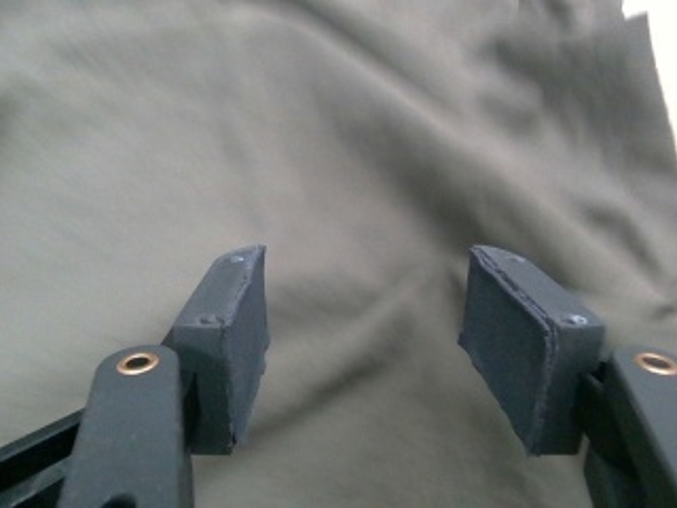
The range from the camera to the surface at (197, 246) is 150 millimetres.
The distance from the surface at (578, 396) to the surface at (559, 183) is 111 millimetres.
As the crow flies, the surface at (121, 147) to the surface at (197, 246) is 57 millimetres.
